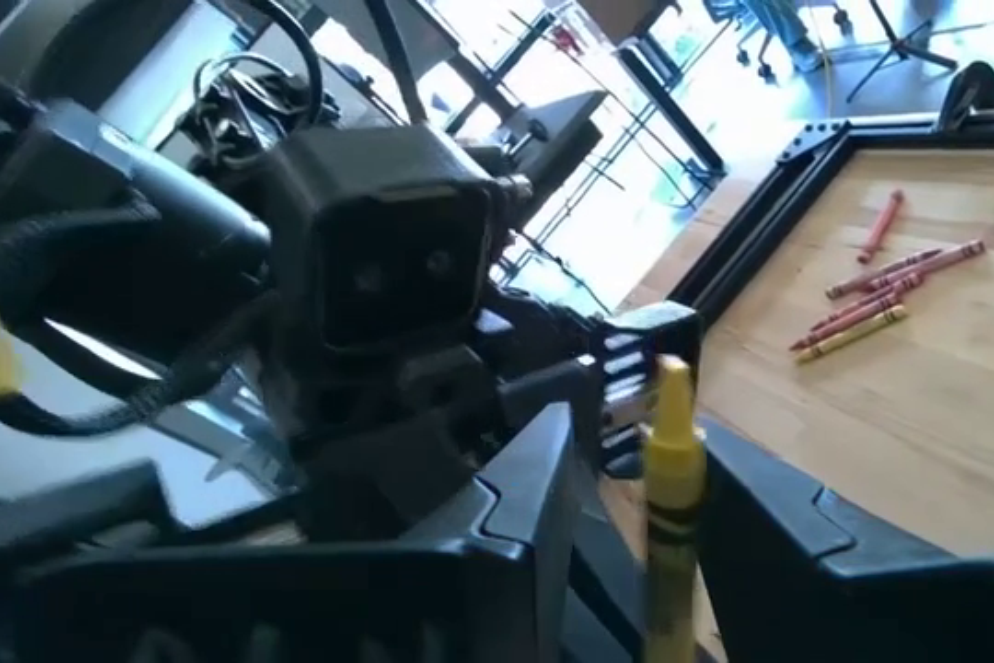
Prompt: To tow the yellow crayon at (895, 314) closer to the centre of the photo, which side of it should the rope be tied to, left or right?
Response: left

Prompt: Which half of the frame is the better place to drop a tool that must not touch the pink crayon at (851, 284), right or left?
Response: left

